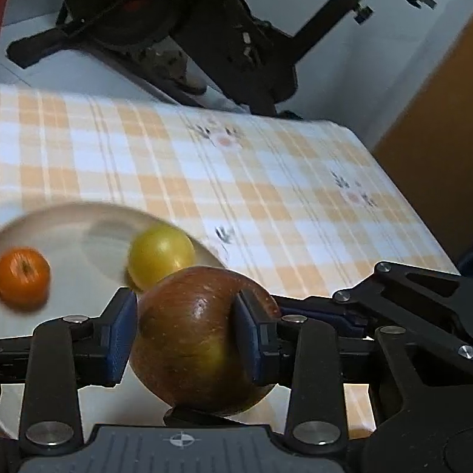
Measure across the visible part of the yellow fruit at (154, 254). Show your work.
True span ≈ 4.9 cm
Endpoints: (125, 271), (189, 236)
Span in the image = √((189 - 125)² + (271 - 236)²) = 73 px
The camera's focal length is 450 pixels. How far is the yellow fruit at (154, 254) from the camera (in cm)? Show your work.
Depth = focal length × true span / span in the image = 450 × 4.9 / 73 = 30.2 cm
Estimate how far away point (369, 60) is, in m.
1.314
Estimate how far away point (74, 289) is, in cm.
29.2
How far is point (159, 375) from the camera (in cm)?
14.9
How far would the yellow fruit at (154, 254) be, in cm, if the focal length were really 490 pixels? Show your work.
Depth = focal length × true span / span in the image = 490 × 4.9 / 73 = 32.9 cm
